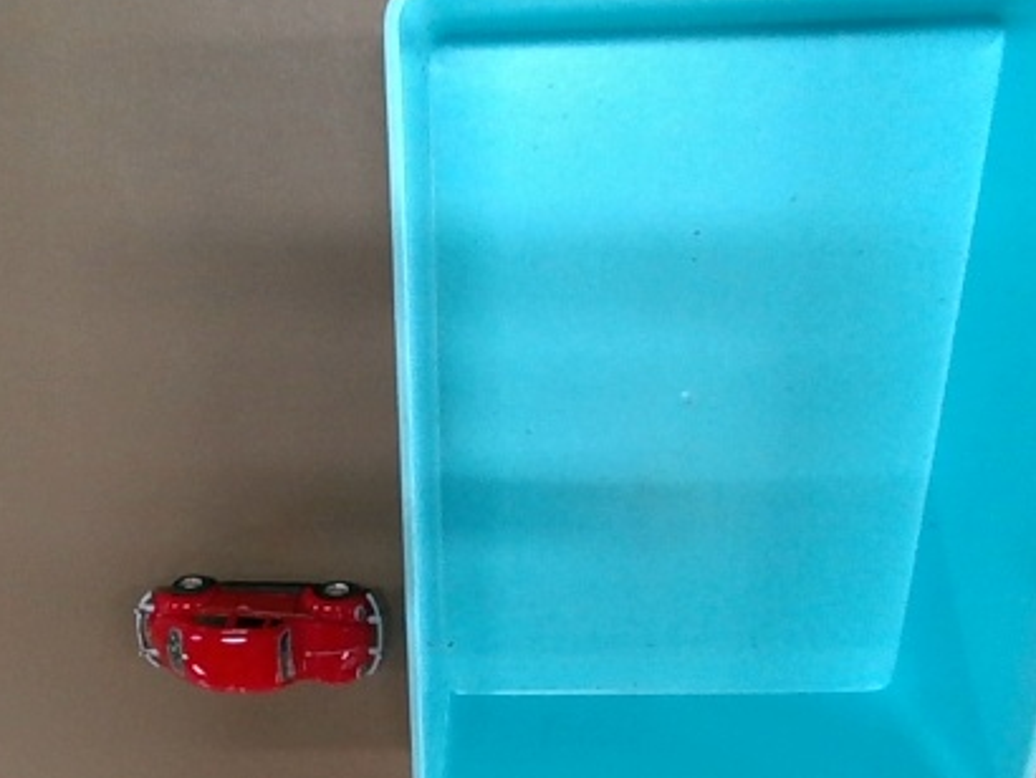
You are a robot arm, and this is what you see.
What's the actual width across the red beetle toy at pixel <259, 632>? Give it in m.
About 0.052 m
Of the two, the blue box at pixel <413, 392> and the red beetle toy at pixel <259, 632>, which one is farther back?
The red beetle toy
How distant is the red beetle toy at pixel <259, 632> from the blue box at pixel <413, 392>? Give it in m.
About 0.154 m
